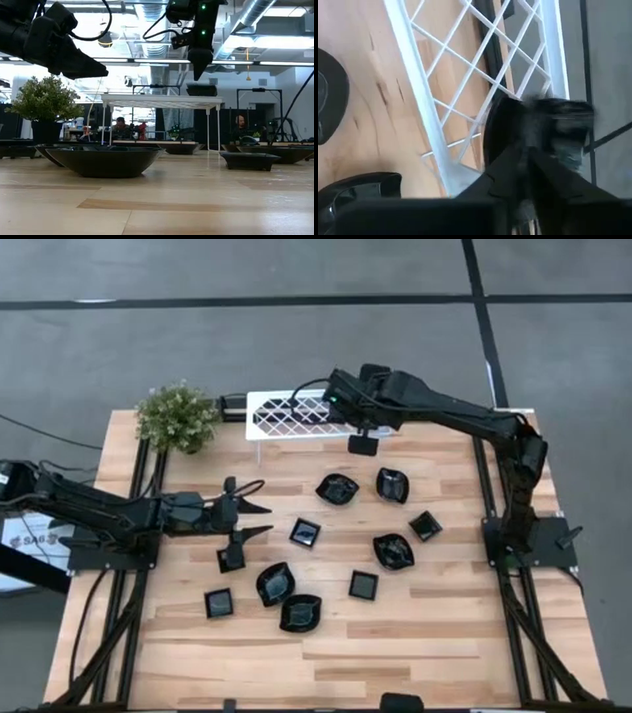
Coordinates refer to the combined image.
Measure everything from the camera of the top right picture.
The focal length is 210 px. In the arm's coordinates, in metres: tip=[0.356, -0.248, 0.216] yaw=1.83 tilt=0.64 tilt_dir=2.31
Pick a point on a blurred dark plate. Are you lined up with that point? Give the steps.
Blurred dark plate: at (544, 127)
Going straight down, the gripper lands at: (422, 121)
Error right in the picture ≈ 0.009 m
Error up in the picture ≈ 0.014 m (as if seen from straight overhead; perspective puts the point's pixel below the landing spot)
Picture right, in the arm's axes = (cos(yaw), sin(yaw)) = (cos(1.83), sin(1.83)) = (-0.256, 0.967)
Picture up, in the arm's axes = (-sin(yaw), cos(yaw)) = (-0.967, -0.256)
Move = error right * picture right + error up * picture up = 0.009 * (-0.256, 0.967) + 0.014 * (-0.967, -0.256) = (-0.016, 0.005) m
New position = tip + move = (0.356, -0.248) + (-0.016, 0.005) = (0.340, -0.243) m
Length of the move = sqrt((-0.016)^2 + 0.005^2) = 0.017 m
Lined up (within 0.02 m)? 0.017 < 0.02, so yes
